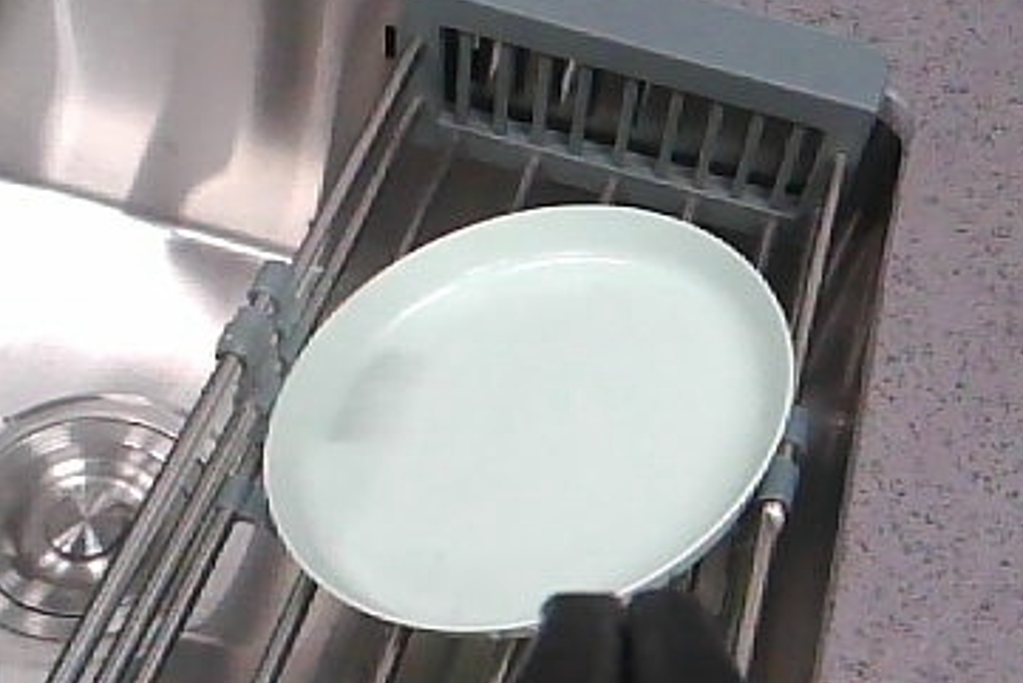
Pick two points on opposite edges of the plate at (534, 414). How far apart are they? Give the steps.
Real span ≈ 17.9 cm
Edges: (274, 511), (787, 322)
Apparent span = √((787 − 274)² + (511 − 322)²) = 547 px
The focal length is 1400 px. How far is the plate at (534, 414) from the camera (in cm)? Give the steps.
Distance = focal length × real span / apparent span = 1400 × 17.9 / 547 = 45.8 cm
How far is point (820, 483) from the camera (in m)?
0.44
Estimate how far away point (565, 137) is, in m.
0.59
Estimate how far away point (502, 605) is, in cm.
42.8
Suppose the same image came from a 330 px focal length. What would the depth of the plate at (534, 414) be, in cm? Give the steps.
Distance = focal length × real span / apparent span = 330 × 17.9 / 547 = 10.8 cm
